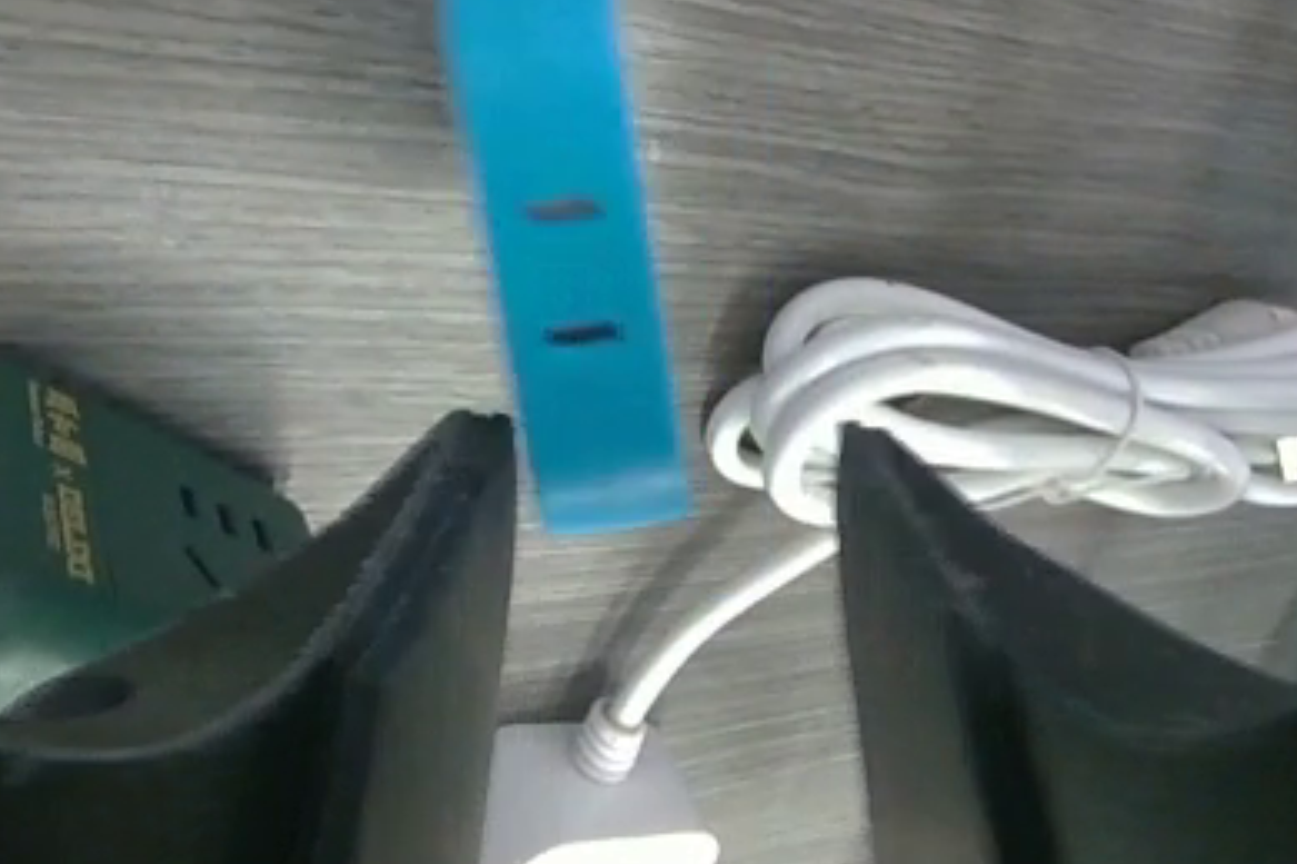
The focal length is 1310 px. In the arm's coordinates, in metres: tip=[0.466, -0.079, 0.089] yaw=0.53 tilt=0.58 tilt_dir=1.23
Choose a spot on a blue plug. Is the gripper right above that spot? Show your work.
Blue plug: pixel (551, 218)
Spot straight below the gripper: (627, 378)
Offset right in the picture ≈ -0.006 m
Offset up in the picture ≈ 0.020 m
Picture right, in the arm's axes = (cos(yaw), sin(yaw)) = (cos(0.53), sin(0.53)) = (0.863, 0.506)
Picture up, in the arm's axes = (-sin(yaw), cos(yaw)) = (-0.506, 0.863)
Move = offset right · picture right + offset up · picture up = -0.006 · (0.863, 0.506) + 0.020 · (-0.506, 0.863) = (-0.015, 0.014) m
Goal = tip + move = (0.466, -0.079) + (-0.015, 0.014) = (0.451, -0.065) m
Length of the move = √((-0.015)² + 0.014²) = 0.021 m
Lined up (within 0.02 m)? 0.021 ≥ 0.02, so no
